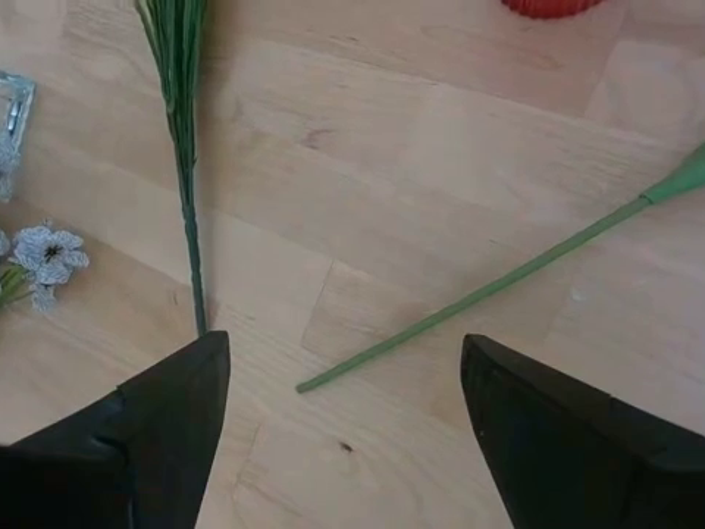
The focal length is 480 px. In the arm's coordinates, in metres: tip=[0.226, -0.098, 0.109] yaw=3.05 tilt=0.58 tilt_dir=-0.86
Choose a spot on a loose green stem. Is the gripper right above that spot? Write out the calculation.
Loose green stem: pixel (478, 294)
Where the gripper would land: (439, 315)
Error right in the image ~ 0.017 m
Error up in the image ~ 0.010 m
Image right, in the arm's axes = (cos(yaw), sin(yaw)) = (cos(3.05), sin(3.05)) = (-0.996, 0.091)
Image up, in the arm's axes = (-sin(yaw), cos(yaw)) = (-0.091, -0.996)
Move = error right * image right + error up * image up = 0.017 * (-0.996, 0.091) + 0.010 * (-0.091, -0.996) = (-0.018, -0.008) m
New position = tip + move = (0.226, -0.098) + (-0.018, -0.008) = (0.208, -0.106) m
Length of the move = sqrt((-0.018)**2 + (-0.008)**2) = 0.01970 m
Lined up (within 0.02 m)? 0.01970 < 0.02, so yes
